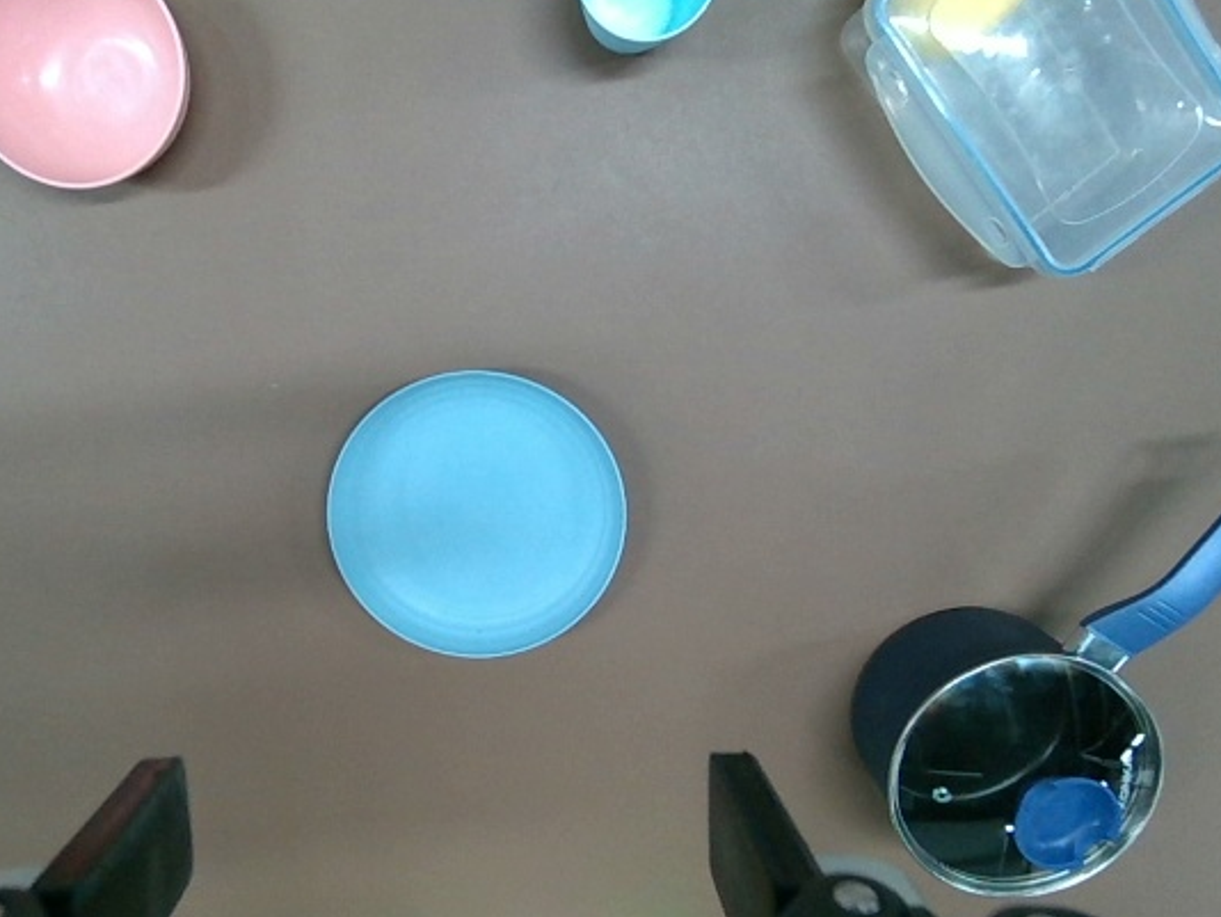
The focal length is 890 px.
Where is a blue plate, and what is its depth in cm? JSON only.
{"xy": [479, 515], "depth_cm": 60.9}
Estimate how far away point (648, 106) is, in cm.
55.3
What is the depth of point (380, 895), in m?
0.679
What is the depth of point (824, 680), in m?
0.635
